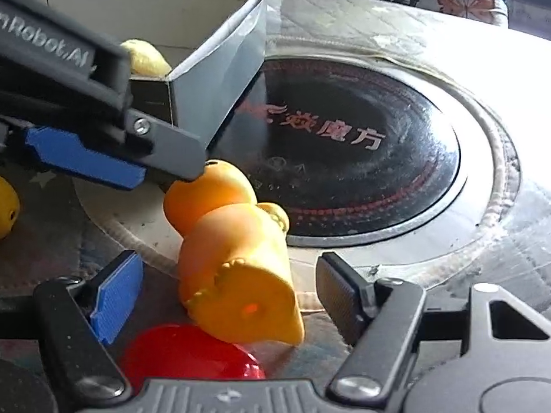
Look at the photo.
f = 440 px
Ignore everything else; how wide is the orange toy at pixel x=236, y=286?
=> 4.1 cm.
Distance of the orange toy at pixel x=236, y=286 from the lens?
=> 14.3 cm.
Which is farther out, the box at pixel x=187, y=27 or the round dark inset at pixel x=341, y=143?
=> The box.
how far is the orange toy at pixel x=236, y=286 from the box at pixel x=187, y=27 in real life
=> 30.6 cm.
